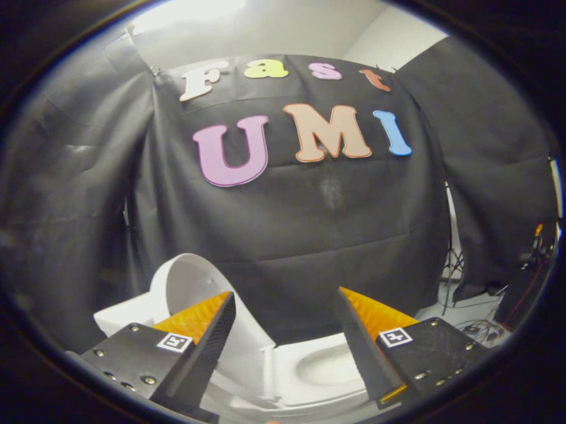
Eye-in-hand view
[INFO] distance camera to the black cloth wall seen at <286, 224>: 703 millimetres
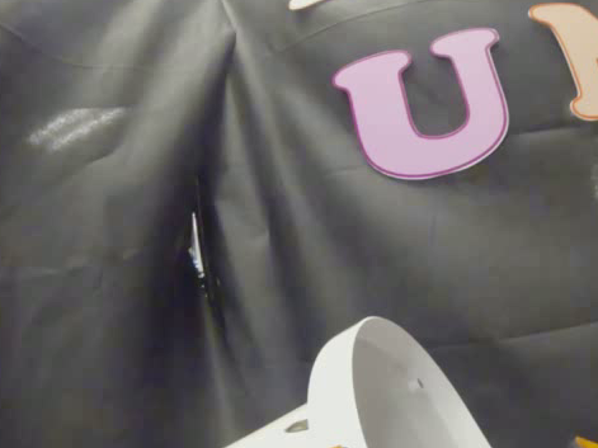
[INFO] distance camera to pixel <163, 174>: 685 millimetres
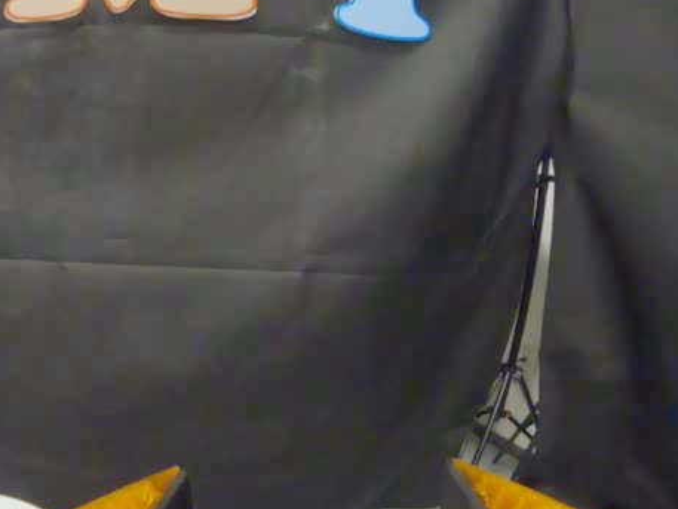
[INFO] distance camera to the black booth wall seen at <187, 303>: 653 millimetres
